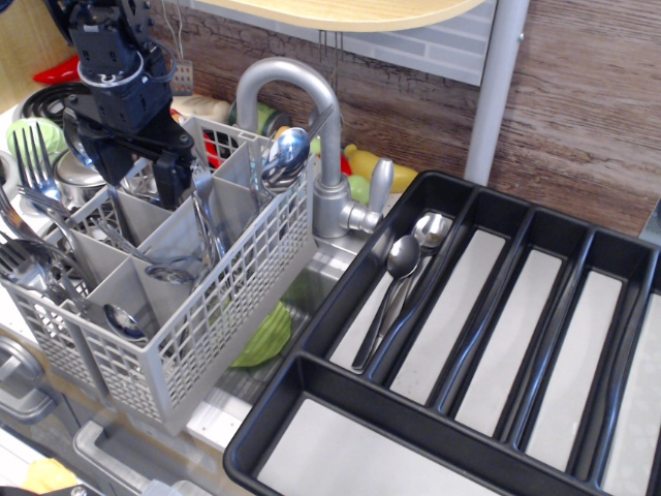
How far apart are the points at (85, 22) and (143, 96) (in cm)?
6.1
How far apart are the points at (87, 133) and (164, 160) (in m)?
0.064
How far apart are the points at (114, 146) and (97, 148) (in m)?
0.018
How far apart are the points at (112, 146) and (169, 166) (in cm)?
7.1
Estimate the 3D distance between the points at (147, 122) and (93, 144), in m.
0.049
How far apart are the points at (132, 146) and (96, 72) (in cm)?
6.7
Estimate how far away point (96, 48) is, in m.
0.372
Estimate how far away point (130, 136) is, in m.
0.423
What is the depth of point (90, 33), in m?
0.364
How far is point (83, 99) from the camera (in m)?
0.441
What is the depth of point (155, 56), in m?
0.409
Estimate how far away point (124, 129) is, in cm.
42.1
